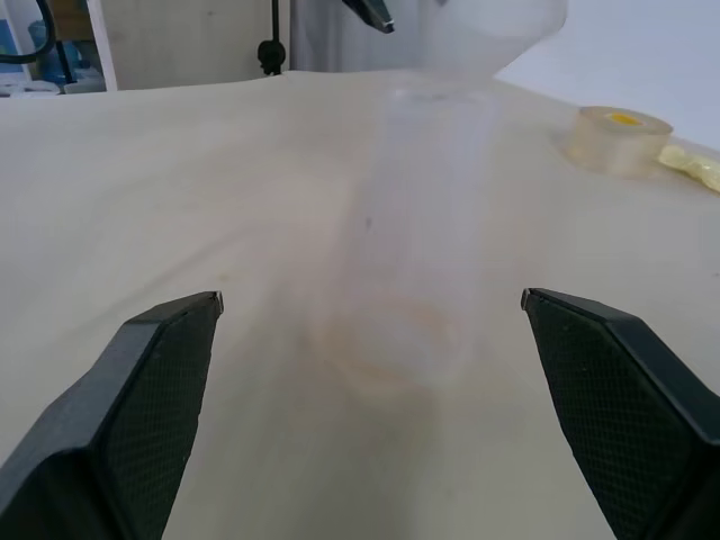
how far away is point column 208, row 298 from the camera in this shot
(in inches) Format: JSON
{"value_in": 3.8}
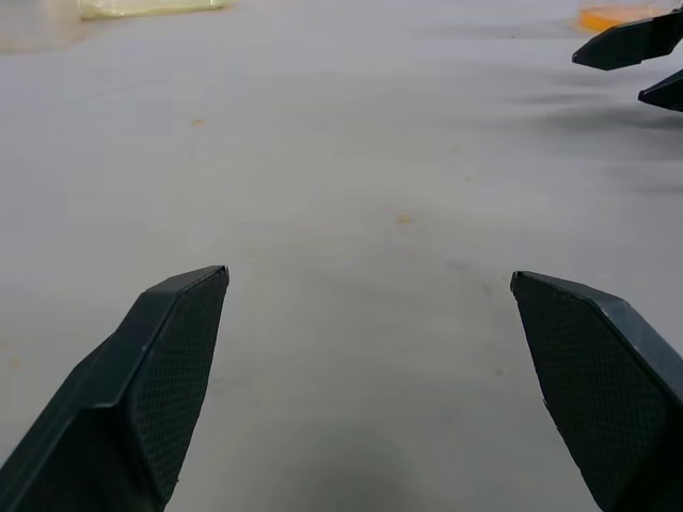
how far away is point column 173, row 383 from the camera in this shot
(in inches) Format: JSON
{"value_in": 2.7}
